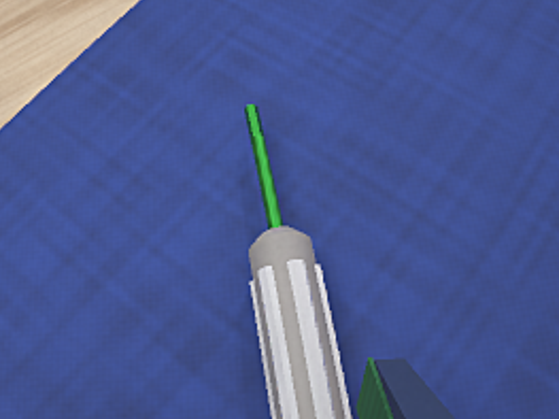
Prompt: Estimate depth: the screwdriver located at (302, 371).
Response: Roughly 138 mm.

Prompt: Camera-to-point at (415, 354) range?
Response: Roughly 153 mm.

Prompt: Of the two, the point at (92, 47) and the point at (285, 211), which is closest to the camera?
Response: The point at (285, 211).

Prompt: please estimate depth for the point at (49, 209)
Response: Roughly 177 mm.

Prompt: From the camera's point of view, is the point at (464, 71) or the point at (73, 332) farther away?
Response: The point at (464, 71).

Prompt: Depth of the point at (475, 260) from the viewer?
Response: Roughly 162 mm.

